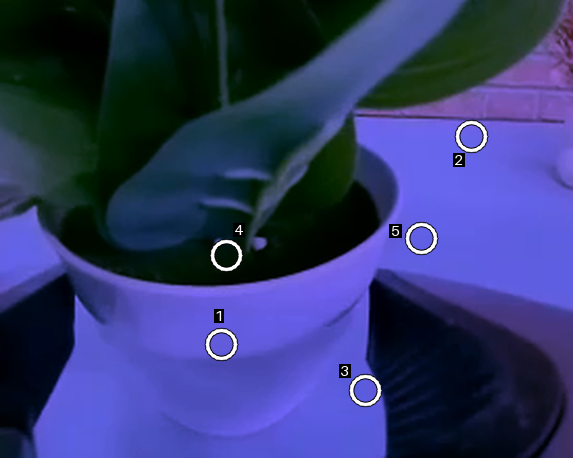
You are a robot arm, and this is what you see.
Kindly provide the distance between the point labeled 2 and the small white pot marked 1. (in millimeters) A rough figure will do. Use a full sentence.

The real-world distance between the point labeled 2 and the small white pot marked 1 is approximately 453 mm.

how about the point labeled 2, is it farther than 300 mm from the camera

Yes

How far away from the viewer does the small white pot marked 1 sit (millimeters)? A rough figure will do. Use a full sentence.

The small white pot marked 1 sits 52 mm from the camera.

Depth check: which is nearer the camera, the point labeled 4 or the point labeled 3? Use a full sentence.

The point labeled 4 and the point labeled 3 differ in depth, and the closer of them is the point labeled 4.

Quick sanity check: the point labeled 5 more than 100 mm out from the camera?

Yes

